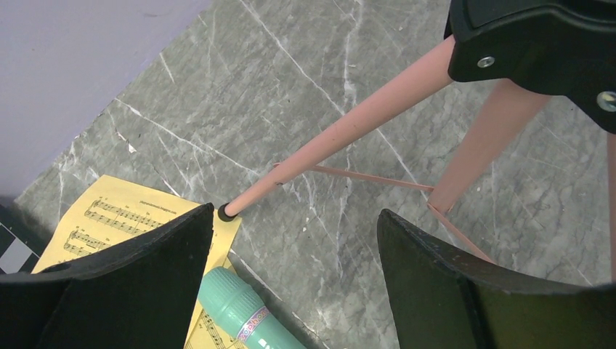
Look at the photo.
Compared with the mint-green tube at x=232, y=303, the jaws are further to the right in the image.
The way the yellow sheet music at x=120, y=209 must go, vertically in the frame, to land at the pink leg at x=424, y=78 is up.
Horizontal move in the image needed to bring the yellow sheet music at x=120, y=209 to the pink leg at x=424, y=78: right.
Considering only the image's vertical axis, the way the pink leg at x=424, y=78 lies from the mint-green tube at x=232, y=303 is up.
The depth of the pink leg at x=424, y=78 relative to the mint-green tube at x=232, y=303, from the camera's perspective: closer.
